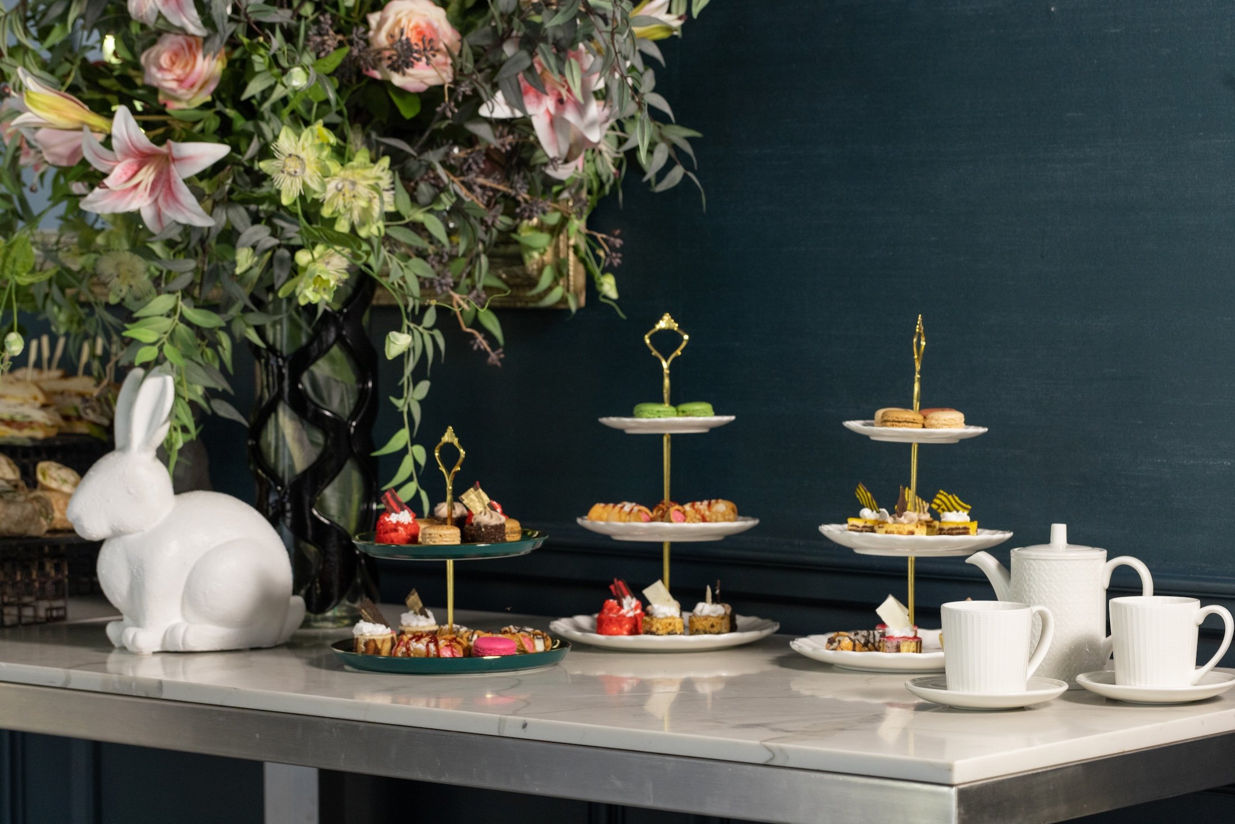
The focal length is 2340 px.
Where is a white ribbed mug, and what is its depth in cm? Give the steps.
Pixel: (992, 645)
Endpoints: (943, 656), (1053, 630)
Size in the image = sqrt((1053 - 943)^2 + (656 - 630)^2) = 113 px
True size ≈ 10.7 cm
Distance from the camera = focal length * true size / size in the image = 2340 * 10.7 / 113 = 221.6 cm
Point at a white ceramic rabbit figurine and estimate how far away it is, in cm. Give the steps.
Pixel: (179, 545)
Endpoints: (118, 399), (243, 646)
Size in the image = sqrt((243 - 118)^2 + (646 - 399)^2) = 277 px
True size ≈ 30.9 cm
Distance from the camera = focal length * true size / size in the image = 2340 * 30.9 / 277 = 261.0 cm
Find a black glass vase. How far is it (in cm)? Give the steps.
Pixel: (320, 449)
Endpoints: (315, 308), (325, 627)
Size in the image = sqrt((325 - 315)^2 + (627 - 308)^2) = 319 px
True size ≈ 37.6 cm
Distance from the camera = focal length * true size / size in the image = 2340 * 37.6 / 319 = 275.8 cm
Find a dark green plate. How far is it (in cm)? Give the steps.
Pixel: (446, 664)
Endpoints: (335, 656), (565, 656)
Size in the image = 565 - 335 = 230 px
True size ≈ 24.1 cm
Distance from the camera = focal length * true size / size in the image = 2340 * 24.1 / 230 = 245.2 cm
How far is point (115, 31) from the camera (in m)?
2.563
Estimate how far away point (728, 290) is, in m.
2.957
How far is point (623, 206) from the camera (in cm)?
305.8
